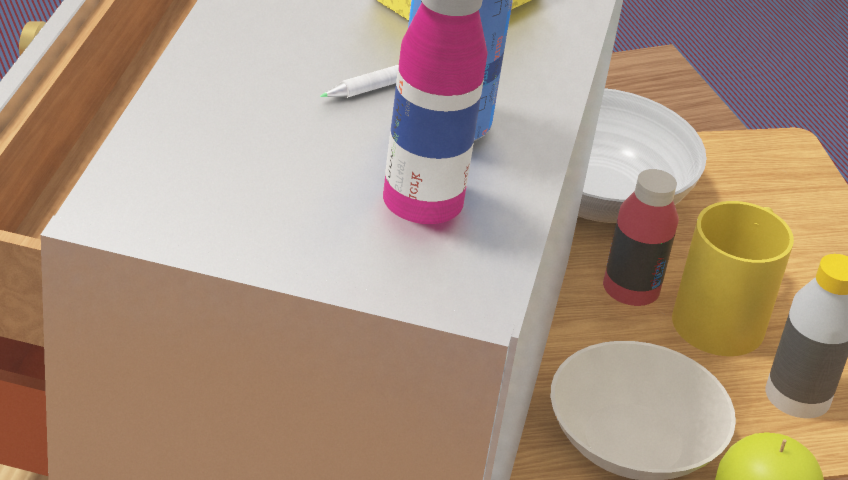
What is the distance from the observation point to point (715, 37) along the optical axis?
137.86 inches

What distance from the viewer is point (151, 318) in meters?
0.89

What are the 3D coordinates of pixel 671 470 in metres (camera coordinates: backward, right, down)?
(-1.196, 0.167, 0.156)

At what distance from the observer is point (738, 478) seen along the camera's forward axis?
3.877 ft

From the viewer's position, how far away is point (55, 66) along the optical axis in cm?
104.8

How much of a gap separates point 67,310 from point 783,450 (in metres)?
0.52

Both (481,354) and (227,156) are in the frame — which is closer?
(481,354)

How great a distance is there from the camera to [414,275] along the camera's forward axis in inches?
34.76

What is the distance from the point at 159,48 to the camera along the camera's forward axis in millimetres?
1192

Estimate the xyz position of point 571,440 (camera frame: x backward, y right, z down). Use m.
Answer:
(-1.217, 0.101, 0.138)

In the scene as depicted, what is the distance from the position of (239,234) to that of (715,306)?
1.757 ft

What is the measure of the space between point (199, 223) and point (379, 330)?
11.1cm

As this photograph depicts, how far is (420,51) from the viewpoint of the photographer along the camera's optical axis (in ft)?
2.81

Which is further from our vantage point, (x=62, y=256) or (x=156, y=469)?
(x=156, y=469)

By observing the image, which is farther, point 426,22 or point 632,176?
point 632,176

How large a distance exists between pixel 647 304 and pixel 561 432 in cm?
16.8

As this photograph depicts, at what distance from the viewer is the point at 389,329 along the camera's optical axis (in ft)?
2.82
